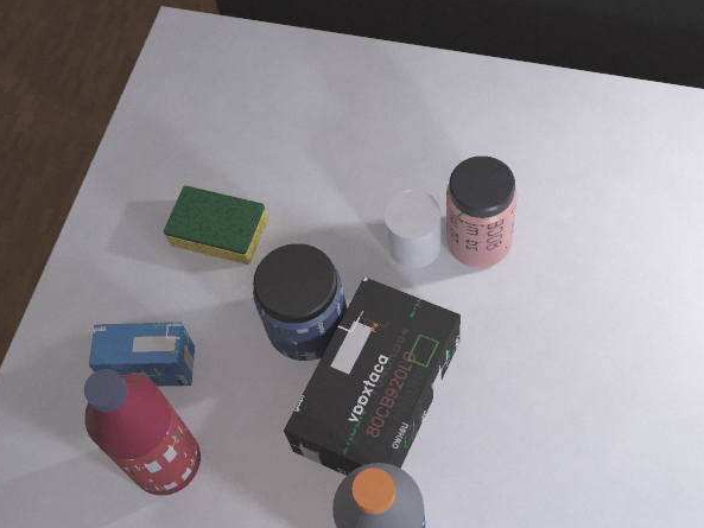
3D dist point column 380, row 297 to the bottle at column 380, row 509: 25 cm
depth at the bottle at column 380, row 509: 72 cm
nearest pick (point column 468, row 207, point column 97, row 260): Point column 468, row 207
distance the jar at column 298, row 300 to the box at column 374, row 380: 10 cm
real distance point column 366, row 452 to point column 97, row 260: 36 cm
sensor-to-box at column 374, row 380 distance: 88 cm
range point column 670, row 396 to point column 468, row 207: 25 cm
